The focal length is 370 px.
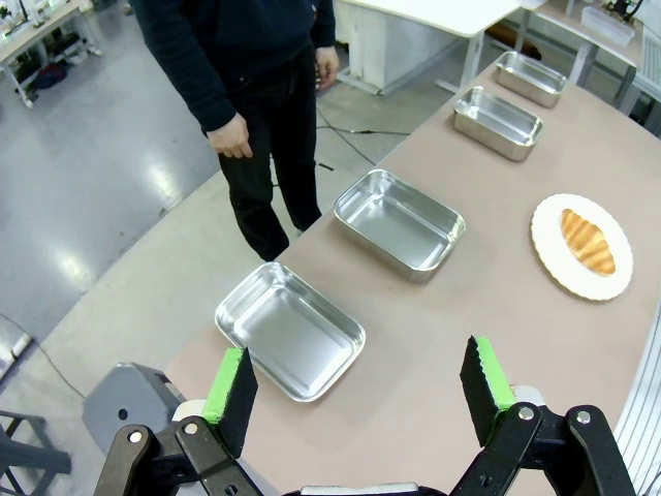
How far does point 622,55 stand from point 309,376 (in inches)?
69.29

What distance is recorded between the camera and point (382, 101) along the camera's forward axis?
2181mm

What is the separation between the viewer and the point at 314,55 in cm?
90.4

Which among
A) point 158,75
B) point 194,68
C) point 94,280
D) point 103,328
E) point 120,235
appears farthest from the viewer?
point 158,75

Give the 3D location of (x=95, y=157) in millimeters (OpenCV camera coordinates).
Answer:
(-1576, -642, 2109)

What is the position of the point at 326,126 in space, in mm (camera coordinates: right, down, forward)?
(-24, -730, 2075)

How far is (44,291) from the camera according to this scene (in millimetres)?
1604

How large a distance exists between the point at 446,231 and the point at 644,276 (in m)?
0.42

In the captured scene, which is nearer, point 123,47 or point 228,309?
point 228,309

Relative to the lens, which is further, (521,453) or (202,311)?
(202,311)

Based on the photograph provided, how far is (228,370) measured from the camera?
0.12m

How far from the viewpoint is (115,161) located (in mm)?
2066

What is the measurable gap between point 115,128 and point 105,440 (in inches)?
86.46

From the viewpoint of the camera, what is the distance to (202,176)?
6.356 feet

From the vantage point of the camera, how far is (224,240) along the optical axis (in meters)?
1.71

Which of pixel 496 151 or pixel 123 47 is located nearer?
pixel 496 151

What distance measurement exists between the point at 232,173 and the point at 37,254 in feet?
5.27

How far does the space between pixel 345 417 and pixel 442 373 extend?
0.477 ft

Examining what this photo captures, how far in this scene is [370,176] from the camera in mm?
606

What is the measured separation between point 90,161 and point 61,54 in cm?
236.0

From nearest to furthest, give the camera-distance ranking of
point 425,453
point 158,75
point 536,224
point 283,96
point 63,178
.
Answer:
point 425,453
point 536,224
point 283,96
point 63,178
point 158,75

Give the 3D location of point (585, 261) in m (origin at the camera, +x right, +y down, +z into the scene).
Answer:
(0.433, 0.014, 0.538)

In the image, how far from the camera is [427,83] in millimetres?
2280
